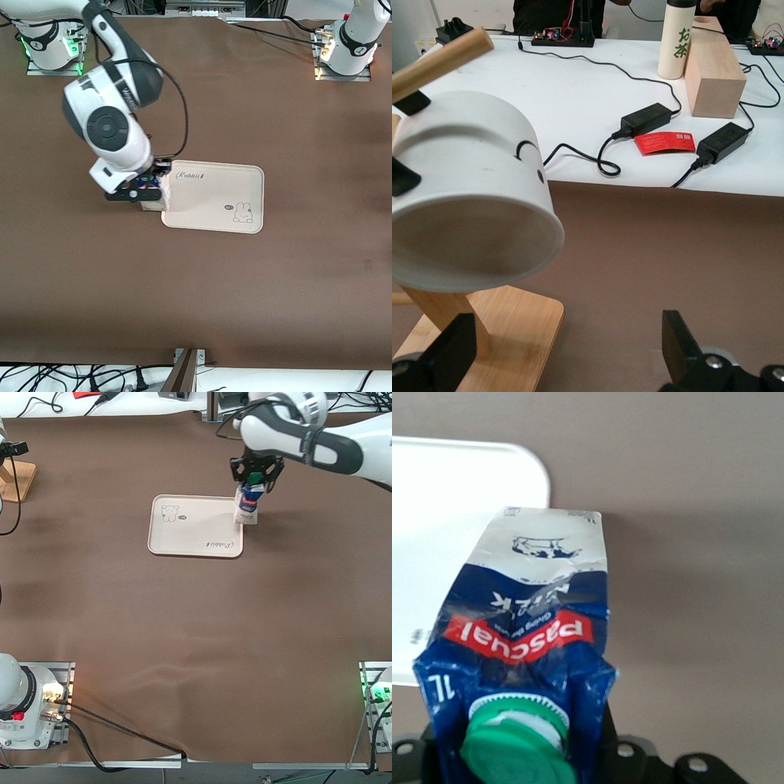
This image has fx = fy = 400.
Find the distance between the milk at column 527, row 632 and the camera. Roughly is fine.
Approximately 13 centimetres
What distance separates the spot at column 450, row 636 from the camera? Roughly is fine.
Approximately 12 centimetres
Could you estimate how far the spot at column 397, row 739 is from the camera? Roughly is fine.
Approximately 12 centimetres
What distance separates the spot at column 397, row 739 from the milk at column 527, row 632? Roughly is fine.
Approximately 5 centimetres
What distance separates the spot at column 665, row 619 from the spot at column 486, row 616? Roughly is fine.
Approximately 25 centimetres
